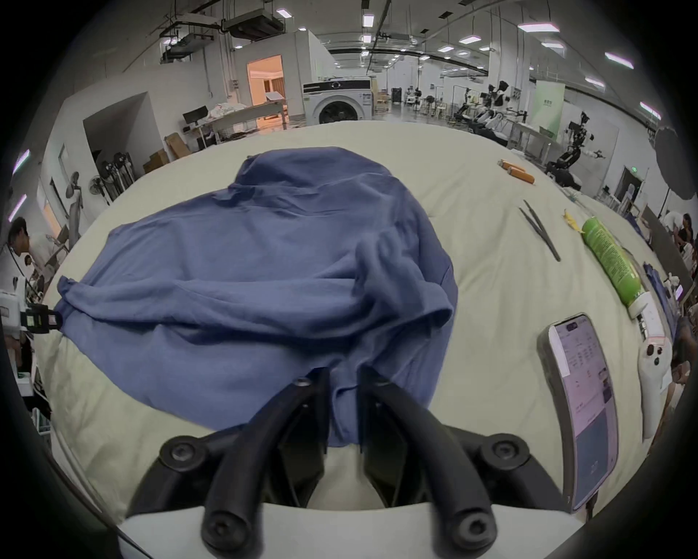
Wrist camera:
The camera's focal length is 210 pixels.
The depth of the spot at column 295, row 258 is 13.4 centimeters.
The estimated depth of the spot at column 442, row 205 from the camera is 22.3 centimeters.
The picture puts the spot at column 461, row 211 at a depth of 21.4 centimeters.
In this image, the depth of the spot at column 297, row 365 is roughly 9.5 centimeters.
